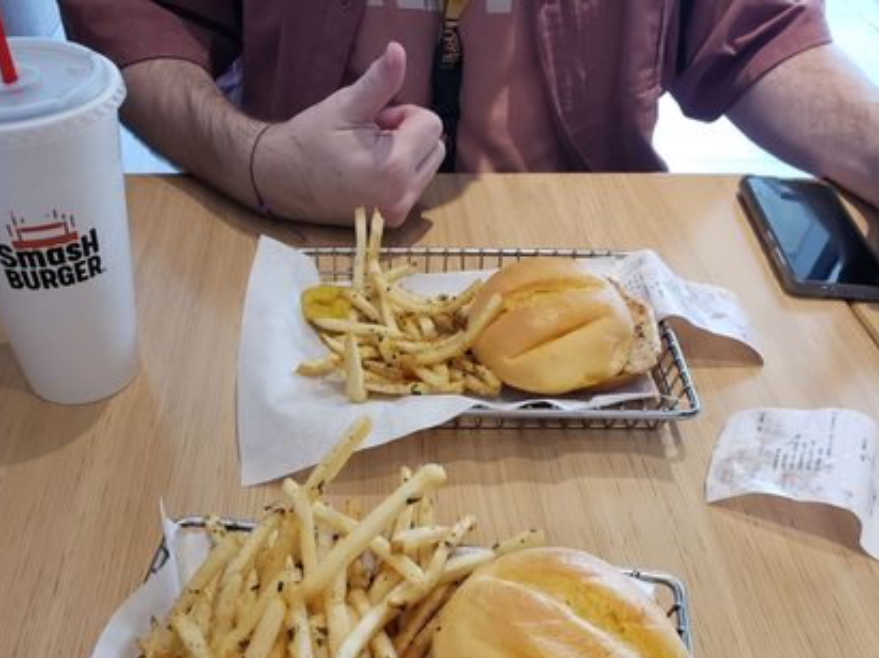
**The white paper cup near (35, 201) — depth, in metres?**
0.467

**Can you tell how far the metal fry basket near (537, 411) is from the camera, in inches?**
21.7

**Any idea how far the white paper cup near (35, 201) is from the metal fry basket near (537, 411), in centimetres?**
25.5

